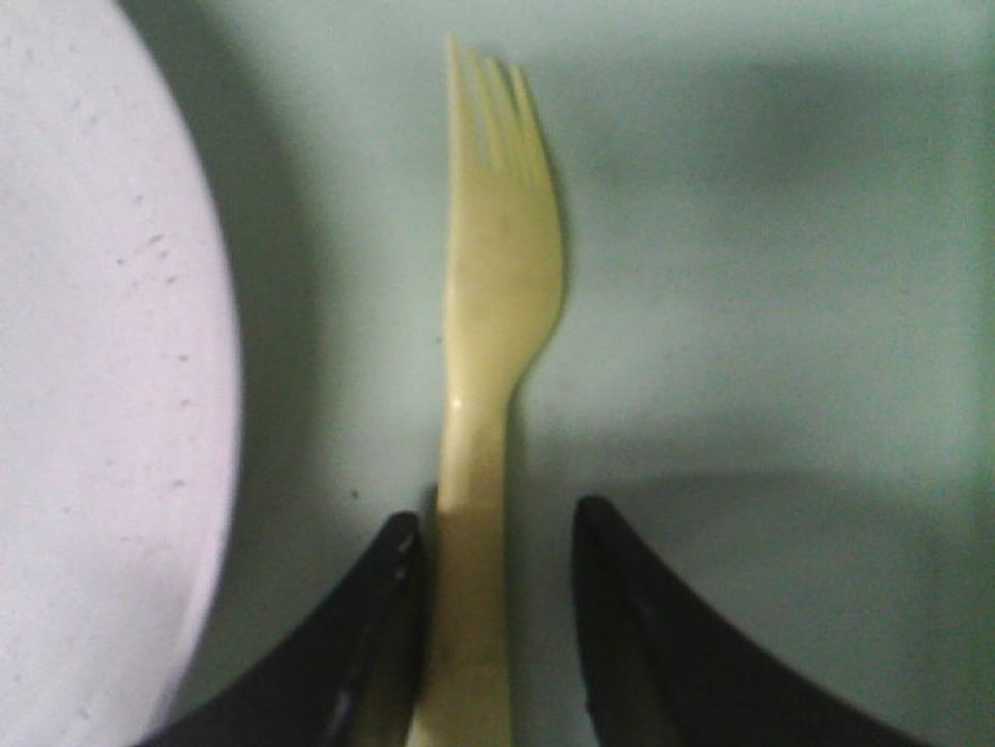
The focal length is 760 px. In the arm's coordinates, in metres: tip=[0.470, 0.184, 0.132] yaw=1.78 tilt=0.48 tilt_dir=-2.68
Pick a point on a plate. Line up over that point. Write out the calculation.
Plate: at (118, 361)
Where the gripper would land: (517, 558)
Error right in the image ≈ -0.066 m
Error up in the image ≈ 0.032 m
Image right, in the arm's axes = (cos(yaw), sin(yaw)) = (cos(1.78), sin(1.78)) = (-0.208, 0.978)
Image up, in the arm's axes = (-sin(yaw), cos(yaw)) = (-0.978, -0.208)
Move = error right * image right + error up * image up = -0.066 * (-0.208, 0.978) + 0.032 * (-0.978, -0.208) = (-0.018, -0.071) m
Target = tip + move = (0.470, 0.184) + (-0.018, -0.071) = (0.452, 0.113) m
Length of the move = sqrt((-0.018)^2 + (-0.071)^2) = 0.073 m
Lined up already (within 0.02 m)? 0.073 >= 0.02, so no
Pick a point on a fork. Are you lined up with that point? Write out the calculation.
Fork: at (506, 248)
Where the gripper would land: (517, 558)
Error right in the image ≈ 0.000 m
Error up in the image ≈ 0.050 m
Image right, in the arm's axes = (cos(yaw), sin(yaw)) = (cos(1.78), sin(1.78)) = (-0.208, 0.978)
Image up, in the arm's axes = (-sin(yaw), cos(yaw)) = (-0.978, -0.208)
Move = error right * image right + error up * image up = 0.000 * (-0.208, 0.978) + 0.050 * (-0.978, -0.208) = (-0.049, -0.010) m
Target = tip + move = (0.470, 0.184) + (-0.049, -0.010) = (0.421, 0.174) m
Length of the move = sqrt((-0.049)^2 + (-0.010)^2) = 0.050 m
Lined up (within 0.02 m)? 0.050 >= 0.02, so no
